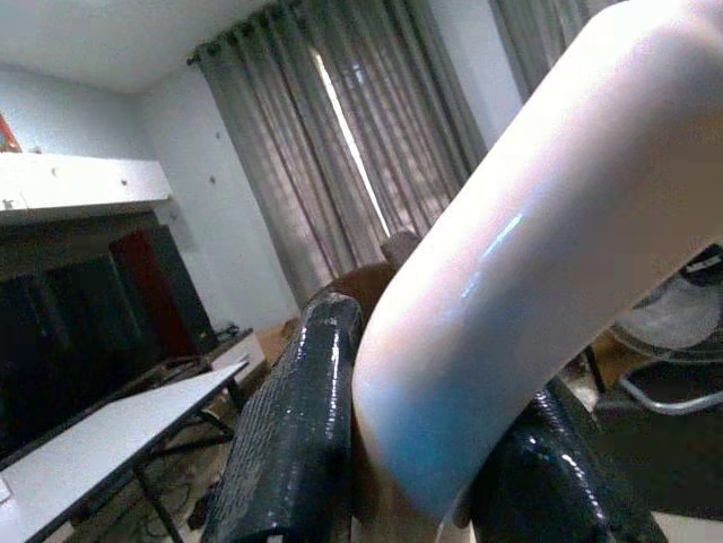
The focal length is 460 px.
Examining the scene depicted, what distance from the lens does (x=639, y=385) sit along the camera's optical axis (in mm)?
1014

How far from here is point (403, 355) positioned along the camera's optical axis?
0.198 feet

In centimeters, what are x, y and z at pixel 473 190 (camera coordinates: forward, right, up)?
(6.2, 1.5, 1.0)

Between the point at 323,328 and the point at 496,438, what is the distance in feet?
0.10

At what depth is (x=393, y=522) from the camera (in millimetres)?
63

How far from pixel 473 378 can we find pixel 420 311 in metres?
0.01

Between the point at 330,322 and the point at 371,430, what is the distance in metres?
0.02

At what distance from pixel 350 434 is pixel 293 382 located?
0.41 inches

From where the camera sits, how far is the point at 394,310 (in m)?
0.06

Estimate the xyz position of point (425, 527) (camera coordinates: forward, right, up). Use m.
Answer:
(0.062, 0.009, -0.036)

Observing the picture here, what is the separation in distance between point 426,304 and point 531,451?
0.02 m

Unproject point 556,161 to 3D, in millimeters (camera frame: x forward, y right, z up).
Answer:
(57, 24, 13)

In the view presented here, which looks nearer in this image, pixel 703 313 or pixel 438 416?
pixel 438 416

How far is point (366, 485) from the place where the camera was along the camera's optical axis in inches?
2.47

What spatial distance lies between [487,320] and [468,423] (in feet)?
0.05

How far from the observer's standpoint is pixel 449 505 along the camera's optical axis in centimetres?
6.2

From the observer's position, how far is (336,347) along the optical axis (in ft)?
0.23

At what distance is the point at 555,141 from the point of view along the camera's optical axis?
5.7 cm

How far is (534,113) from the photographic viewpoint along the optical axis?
2.39 inches

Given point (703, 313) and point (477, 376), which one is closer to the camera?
point (477, 376)
